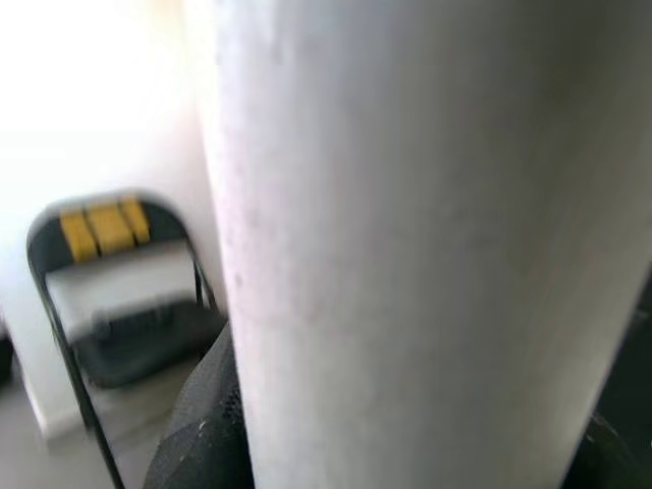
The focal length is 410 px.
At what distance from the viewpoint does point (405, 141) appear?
4.5cm

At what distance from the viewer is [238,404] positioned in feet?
0.22

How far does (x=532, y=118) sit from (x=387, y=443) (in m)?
0.05

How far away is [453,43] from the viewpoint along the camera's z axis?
0.04m

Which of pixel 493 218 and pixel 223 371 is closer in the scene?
pixel 493 218

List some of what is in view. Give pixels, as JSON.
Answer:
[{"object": "folding chair", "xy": [112, 296]}]

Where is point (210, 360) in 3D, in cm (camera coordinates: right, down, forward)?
(-2.0, 2.1, 7.2)

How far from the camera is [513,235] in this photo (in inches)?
1.86

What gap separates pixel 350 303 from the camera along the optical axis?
5.3 centimetres

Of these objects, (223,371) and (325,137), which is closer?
(325,137)

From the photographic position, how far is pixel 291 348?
2.33 inches

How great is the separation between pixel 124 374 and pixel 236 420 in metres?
0.95

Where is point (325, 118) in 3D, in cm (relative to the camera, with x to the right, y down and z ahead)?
(0.0, -1.4, 4.6)

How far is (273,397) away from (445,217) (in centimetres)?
3.8

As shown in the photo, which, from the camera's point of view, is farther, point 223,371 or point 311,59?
point 223,371

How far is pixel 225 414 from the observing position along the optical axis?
0.07 metres

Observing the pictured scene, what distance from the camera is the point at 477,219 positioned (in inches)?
1.84

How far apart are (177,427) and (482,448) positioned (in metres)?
0.05
